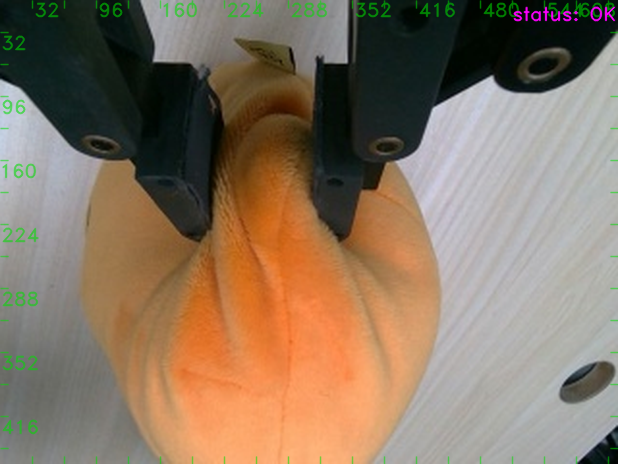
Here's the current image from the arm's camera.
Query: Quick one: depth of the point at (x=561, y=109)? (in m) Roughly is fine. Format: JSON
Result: {"value_m": 0.22}
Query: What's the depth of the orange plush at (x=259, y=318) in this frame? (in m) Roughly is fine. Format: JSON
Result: {"value_m": 0.08}
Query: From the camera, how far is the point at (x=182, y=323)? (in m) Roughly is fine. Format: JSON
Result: {"value_m": 0.09}
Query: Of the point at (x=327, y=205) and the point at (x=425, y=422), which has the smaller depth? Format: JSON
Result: {"value": "point at (x=327, y=205)"}
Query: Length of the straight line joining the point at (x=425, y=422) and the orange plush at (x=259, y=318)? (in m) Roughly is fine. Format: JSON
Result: {"value_m": 0.30}
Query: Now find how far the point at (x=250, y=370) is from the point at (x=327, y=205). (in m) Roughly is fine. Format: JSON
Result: {"value_m": 0.04}
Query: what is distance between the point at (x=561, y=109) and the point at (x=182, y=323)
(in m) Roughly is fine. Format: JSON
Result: {"value_m": 0.22}
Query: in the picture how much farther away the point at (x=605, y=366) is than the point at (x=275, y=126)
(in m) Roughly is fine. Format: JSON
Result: {"value_m": 0.26}
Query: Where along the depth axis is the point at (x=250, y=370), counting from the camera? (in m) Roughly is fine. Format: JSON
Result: {"value_m": 0.08}
